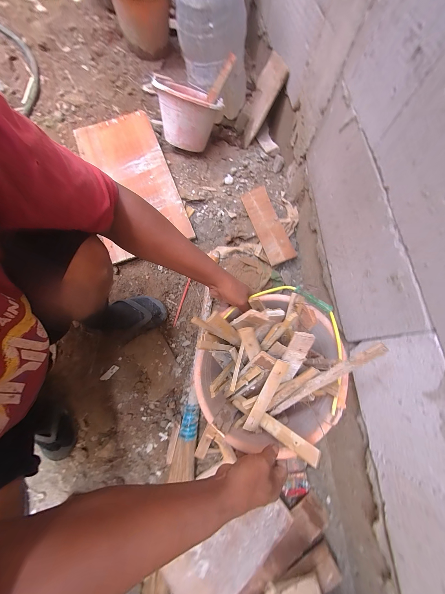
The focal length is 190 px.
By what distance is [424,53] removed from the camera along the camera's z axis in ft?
0.885

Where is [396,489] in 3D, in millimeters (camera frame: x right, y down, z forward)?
(304, 335, 337)

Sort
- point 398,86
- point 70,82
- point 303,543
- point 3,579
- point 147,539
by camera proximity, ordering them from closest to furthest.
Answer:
1. point 3,579
2. point 147,539
3. point 398,86
4. point 303,543
5. point 70,82

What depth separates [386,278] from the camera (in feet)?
1.138

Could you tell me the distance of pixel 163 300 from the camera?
69.5 centimetres

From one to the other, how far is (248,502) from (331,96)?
86.7cm

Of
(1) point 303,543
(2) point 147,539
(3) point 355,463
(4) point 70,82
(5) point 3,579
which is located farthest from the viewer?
(4) point 70,82

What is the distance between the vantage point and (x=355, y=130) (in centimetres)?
41.2

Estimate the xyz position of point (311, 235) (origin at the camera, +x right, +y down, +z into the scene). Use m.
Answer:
(0.289, -0.200, 0.627)

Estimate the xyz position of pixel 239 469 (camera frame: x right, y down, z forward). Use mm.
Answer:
(25, 257, 288)

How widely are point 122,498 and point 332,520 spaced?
595 millimetres

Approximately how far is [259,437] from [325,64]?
95.0cm

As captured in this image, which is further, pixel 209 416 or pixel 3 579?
pixel 209 416

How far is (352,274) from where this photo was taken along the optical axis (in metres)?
0.434

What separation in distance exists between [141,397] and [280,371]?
48.0cm

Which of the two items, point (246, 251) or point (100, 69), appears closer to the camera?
point (246, 251)

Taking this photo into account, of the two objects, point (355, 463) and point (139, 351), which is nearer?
point (355, 463)

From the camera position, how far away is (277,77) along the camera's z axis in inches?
29.54

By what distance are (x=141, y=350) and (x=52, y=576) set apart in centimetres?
47.7

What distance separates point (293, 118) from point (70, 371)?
118.2cm

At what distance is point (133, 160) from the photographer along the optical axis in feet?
2.631

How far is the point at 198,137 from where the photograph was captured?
0.788 meters

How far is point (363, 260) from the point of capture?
40.1cm
